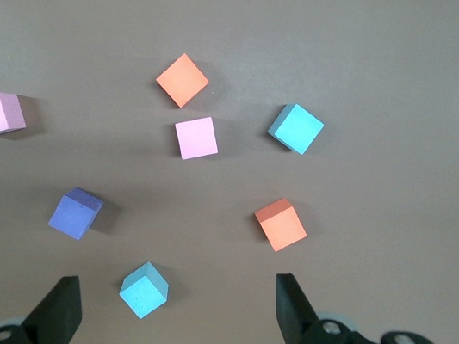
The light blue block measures 79 millimeters across.
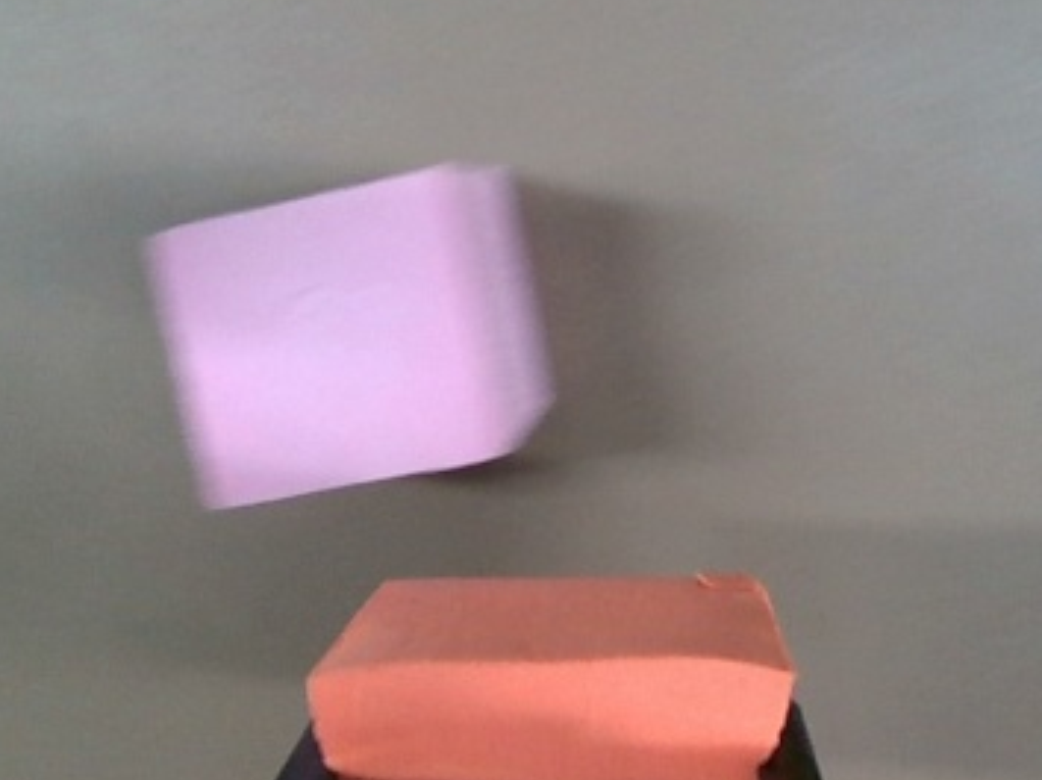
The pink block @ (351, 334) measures 59 millimeters across.
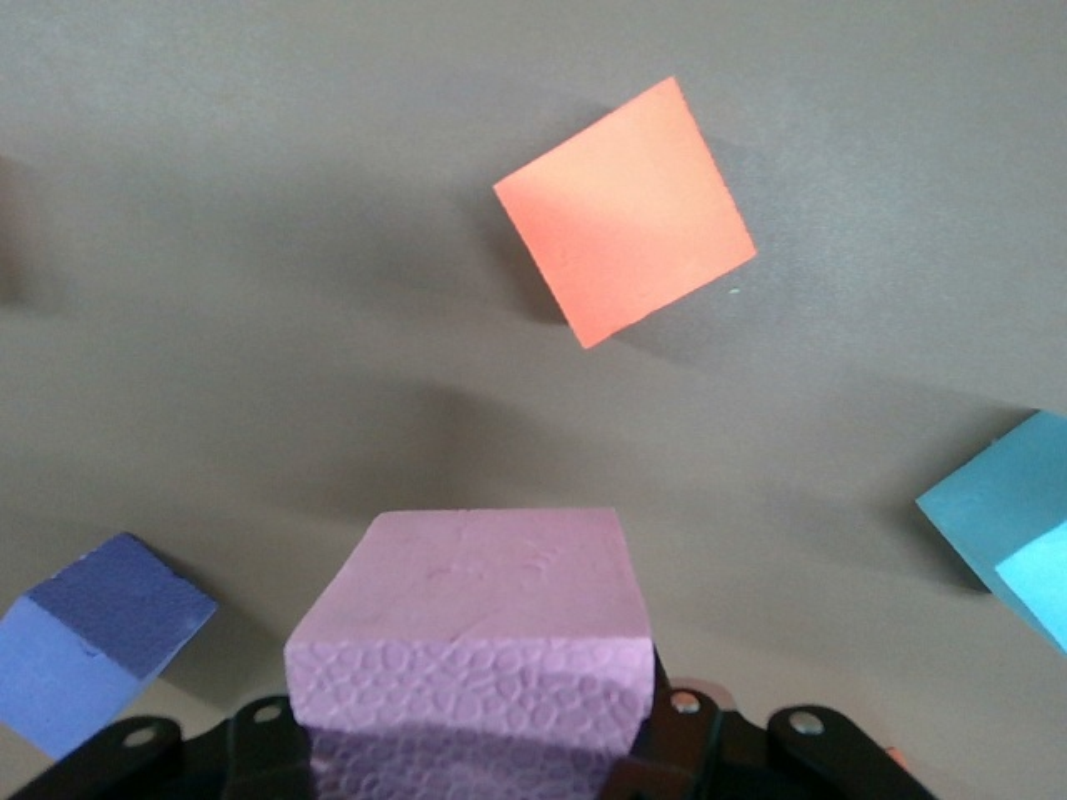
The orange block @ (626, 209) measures 60 millimeters across.
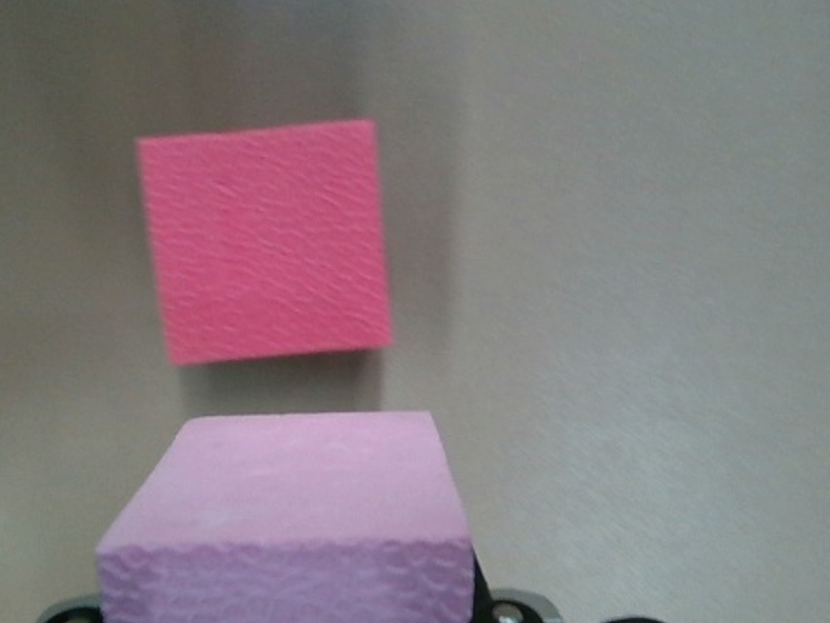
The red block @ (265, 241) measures 60 millimeters across.
